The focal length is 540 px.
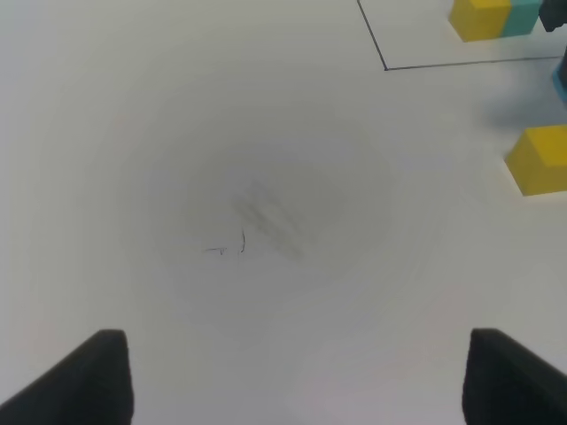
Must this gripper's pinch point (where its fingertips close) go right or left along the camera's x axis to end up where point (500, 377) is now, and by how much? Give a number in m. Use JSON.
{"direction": "right", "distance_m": 0.038}

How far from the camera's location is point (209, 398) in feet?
1.09

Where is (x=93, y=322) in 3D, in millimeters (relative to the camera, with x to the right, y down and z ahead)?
(-128, 70, 355)

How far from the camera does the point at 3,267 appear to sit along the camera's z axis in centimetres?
37.4

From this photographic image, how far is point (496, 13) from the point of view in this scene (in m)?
0.54

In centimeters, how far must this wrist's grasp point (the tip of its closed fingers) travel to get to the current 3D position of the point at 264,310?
24.7

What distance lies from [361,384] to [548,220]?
0.686ft

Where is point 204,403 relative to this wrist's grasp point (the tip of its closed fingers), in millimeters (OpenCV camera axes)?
(-55, 84, 206)

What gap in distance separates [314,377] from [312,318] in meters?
0.04

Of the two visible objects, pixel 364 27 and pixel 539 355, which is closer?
pixel 539 355

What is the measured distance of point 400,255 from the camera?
0.40 meters

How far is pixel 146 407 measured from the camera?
0.33 m

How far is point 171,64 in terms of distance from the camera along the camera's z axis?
0.51 metres

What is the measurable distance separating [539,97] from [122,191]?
387mm

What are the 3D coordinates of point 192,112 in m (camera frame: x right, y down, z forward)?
(-0.084, -0.091, 0.472)

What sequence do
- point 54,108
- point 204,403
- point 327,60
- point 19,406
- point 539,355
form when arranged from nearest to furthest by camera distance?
1. point 19,406
2. point 204,403
3. point 539,355
4. point 54,108
5. point 327,60

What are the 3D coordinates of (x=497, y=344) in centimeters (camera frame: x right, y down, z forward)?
(4.2, 2.6, 11.0)

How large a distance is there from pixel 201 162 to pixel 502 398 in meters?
0.36

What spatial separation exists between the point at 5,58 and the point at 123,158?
0.17 m

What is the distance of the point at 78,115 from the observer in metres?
0.46

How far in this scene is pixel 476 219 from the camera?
0.42 m

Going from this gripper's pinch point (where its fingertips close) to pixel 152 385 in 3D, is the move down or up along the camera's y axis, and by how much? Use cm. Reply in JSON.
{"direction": "down", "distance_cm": 7.5}

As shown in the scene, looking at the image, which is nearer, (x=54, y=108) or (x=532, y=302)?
(x=532, y=302)

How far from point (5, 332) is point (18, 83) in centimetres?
23.8

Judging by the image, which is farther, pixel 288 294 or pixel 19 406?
pixel 288 294

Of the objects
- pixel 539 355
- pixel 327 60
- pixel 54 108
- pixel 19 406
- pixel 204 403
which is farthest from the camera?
pixel 327 60

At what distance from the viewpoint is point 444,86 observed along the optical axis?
513 millimetres
